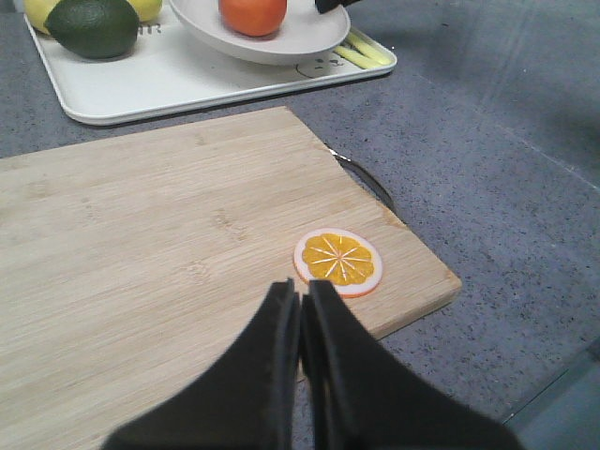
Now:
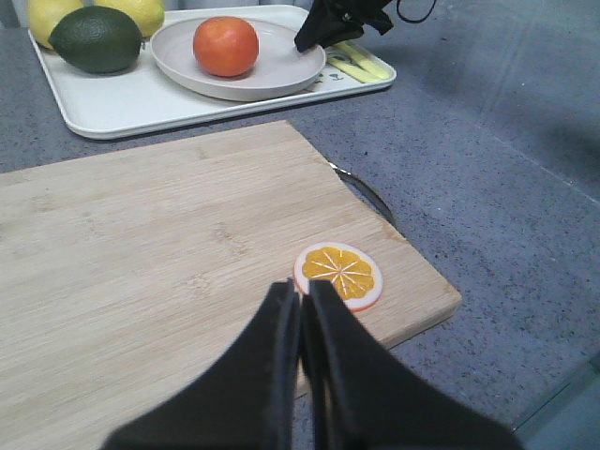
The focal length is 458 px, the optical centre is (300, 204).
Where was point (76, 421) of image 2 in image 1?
[76, 405]
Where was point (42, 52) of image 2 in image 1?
[39, 38]
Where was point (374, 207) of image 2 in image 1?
[374, 194]
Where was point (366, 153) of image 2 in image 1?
[366, 139]
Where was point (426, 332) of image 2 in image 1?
[425, 318]
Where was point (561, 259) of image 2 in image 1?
[561, 245]
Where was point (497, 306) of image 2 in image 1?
[497, 292]
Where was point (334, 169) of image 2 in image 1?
[334, 155]
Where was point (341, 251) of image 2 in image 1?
[341, 237]
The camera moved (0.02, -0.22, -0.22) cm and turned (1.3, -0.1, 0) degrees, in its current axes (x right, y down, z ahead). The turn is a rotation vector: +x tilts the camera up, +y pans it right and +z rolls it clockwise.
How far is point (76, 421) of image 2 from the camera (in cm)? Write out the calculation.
In image 1: (76, 405)
Lens distortion: small
Corrected for the turn = (76, 405) rotated by (-1.3, 0.1, 0) degrees = (75, 417)
Disparity in y = 417 − 421 = -4 px, too small to triangulate
Depth by eye ≈ 21.8 cm
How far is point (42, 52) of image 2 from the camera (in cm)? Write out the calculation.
In image 1: (39, 38)
Lens distortion: small
Corrected for the turn = (39, 38) rotated by (-1.3, 0.1, 0) degrees = (42, 50)
Disparity in y = 50 − 52 = -2 px, too small to triangulate
Depth by eye ≈ 51.8 cm
